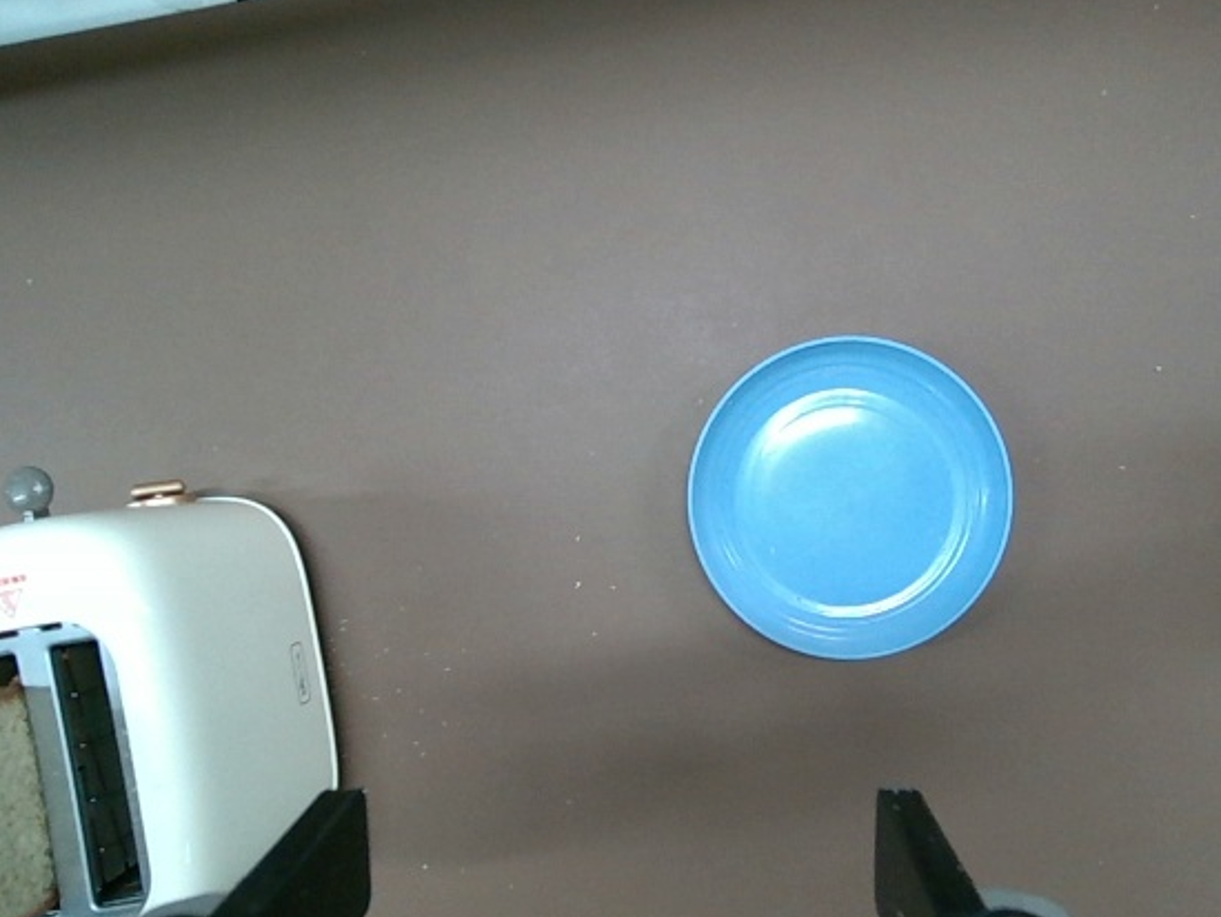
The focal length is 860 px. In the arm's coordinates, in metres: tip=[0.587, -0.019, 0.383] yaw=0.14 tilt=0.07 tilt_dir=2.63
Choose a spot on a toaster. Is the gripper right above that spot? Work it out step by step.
Toaster: at (152, 625)
Spot straight below the gripper: (699, 553)
Offset right in the picture ≈ -0.263 m
Offset up in the picture ≈ -0.013 m
Picture right, in the arm's axes = (cos(yaw), sin(yaw)) = (cos(0.14), sin(0.14)) = (0.990, 0.140)
Picture up, in the arm's axes = (-sin(yaw), cos(yaw)) = (-0.140, 0.990)
Move = offset right × picture right + offset up × picture up = -0.263 × (0.990, 0.140) + (-0.013) × (-0.140, 0.990) = (-0.259, -0.050) m
Goal = tip + move = (0.587, -0.019) + (-0.259, -0.050) = (0.328, -0.069) m
Length of the move = √((-0.259)² + (-0.050)²) = 0.264 m
Lined up (within 0.02 m)? 0.264 ≥ 0.02, so no
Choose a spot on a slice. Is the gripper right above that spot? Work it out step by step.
Slice: at (9, 875)
Spot straight below the gripper: (699, 553)
Offset right in the picture ≈ -0.316 m
Offset up in the picture ≈ -0.123 m
Picture right, in the arm's axes = (cos(yaw), sin(yaw)) = (cos(0.14), sin(0.14)) = (0.990, 0.140)
Picture up, in the arm's axes = (-sin(yaw), cos(yaw)) = (-0.140, 0.990)
Move = offset right × picture right + offset up × picture up = -0.316 × (0.990, 0.140) + (-0.123) × (-0.140, 0.990) = (-0.296, -0.166) m
Goal = tip + move = (0.587, -0.019) + (-0.296, -0.166) = (0.291, -0.185) m
Length of the move = √((-0.296)² + (-0.166)²) = 0.339 m
Lined up (within 0.02 m)? 0.339 ≥ 0.02, so no
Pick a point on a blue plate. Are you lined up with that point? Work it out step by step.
Blue plate: at (853, 476)
Spot straight below the gripper: (699, 553)
Offset right in the picture ≈ 0.097 m
Offset up in the picture ≈ 0.046 m
Picture right, in the arm's axes = (cos(yaw), sin(yaw)) = (cos(0.14), sin(0.14)) = (0.990, 0.140)
Picture up, in the arm's axes = (-sin(yaw), cos(yaw)) = (-0.140, 0.990)
Move = offset right × picture right + offset up × picture up = 0.097 × (0.990, 0.140) + 0.046 × (-0.140, 0.990) = (0.090, 0.059) m
Goal = tip + move = (0.587, -0.019) + (0.090, 0.059) = (0.677, 0.040) m
Length of the move = √(0.090² + 0.059²) = 0.108 m
Lined up (within 0.02 m)? 0.108 ≥ 0.02, so no
